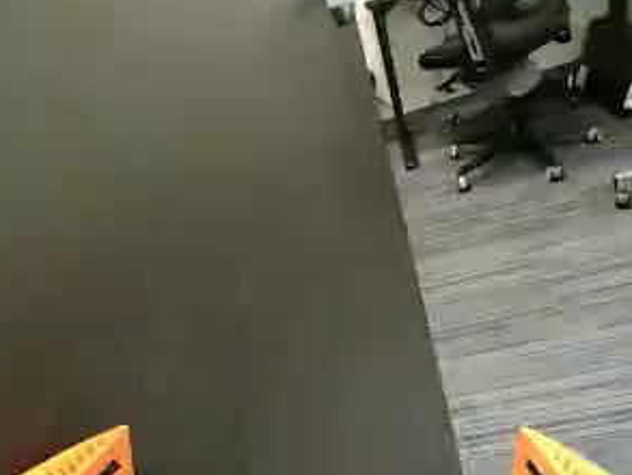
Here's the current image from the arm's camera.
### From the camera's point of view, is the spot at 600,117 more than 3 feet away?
yes

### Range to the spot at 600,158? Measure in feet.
It's 7.1 feet away.

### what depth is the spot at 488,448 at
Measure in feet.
Estimated at 3.7 feet.

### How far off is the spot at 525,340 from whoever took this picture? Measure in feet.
I'd estimate 4.6 feet.

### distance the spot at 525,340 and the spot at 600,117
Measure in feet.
They're about 5.0 feet apart.

